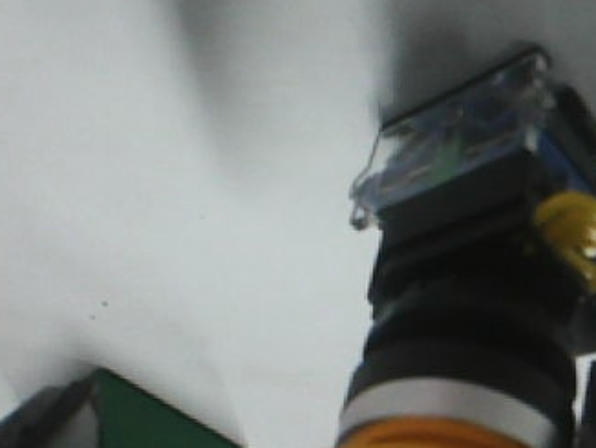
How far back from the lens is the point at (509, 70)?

about 0.137 m

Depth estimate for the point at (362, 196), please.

about 0.138 m

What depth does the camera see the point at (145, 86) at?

about 0.165 m

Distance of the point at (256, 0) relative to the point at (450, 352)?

about 0.071 m

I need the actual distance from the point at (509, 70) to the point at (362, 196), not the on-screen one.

about 0.030 m

